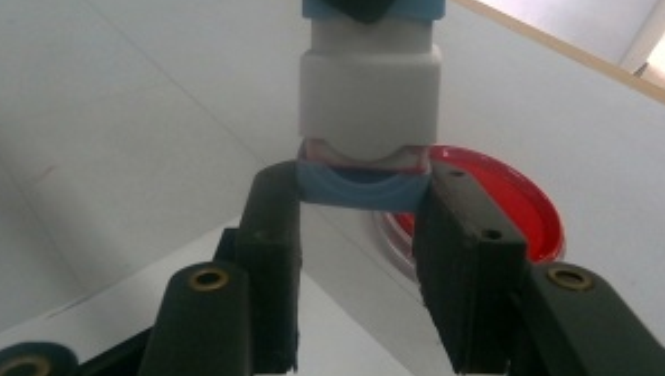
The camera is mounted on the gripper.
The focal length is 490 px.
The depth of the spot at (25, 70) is 23.5 cm.
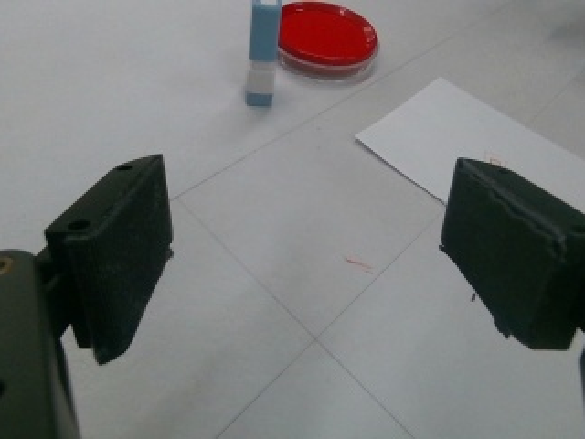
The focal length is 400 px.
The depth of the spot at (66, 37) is 24.7 cm.
